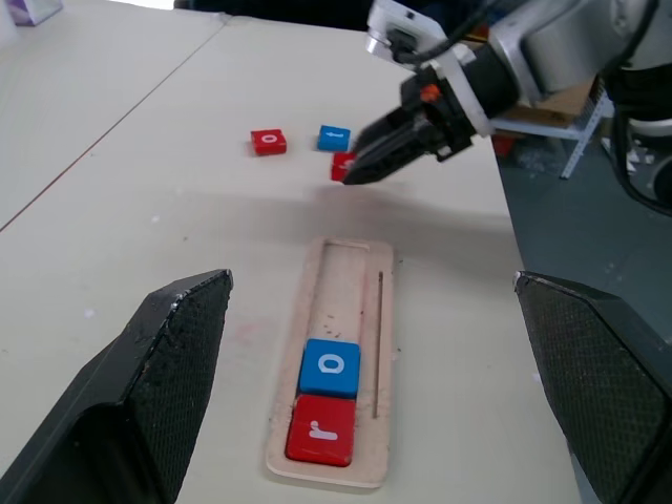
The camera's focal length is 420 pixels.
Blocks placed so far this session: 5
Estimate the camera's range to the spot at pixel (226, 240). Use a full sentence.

The spot at pixel (226, 240) sits 29 cm from the camera.

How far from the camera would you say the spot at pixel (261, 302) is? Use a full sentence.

The spot at pixel (261, 302) is at a depth of 25 cm.

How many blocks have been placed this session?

5 blocks

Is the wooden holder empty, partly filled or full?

partly filled

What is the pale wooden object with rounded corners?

a wooden tray

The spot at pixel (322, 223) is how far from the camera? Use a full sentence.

The estimated depth of the spot at pixel (322, 223) from the camera is 31 cm.

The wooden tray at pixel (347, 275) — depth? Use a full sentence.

The z-distance from the camera to the wooden tray at pixel (347, 275) is 28 cm.

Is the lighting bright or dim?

fairly bright

